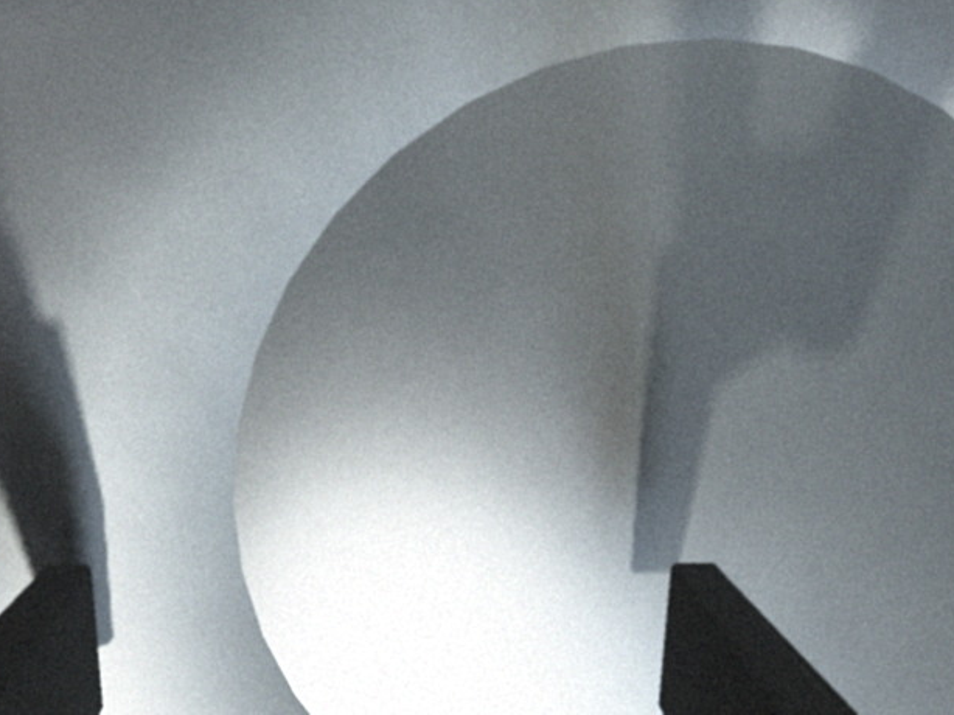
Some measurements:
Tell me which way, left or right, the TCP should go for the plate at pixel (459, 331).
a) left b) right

b

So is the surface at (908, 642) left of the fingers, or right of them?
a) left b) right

b

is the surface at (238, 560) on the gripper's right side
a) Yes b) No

b

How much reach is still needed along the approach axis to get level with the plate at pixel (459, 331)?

0.014 m.

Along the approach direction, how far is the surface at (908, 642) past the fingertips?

0.015 m.

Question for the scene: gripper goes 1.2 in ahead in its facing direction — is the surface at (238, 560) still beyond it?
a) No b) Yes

a

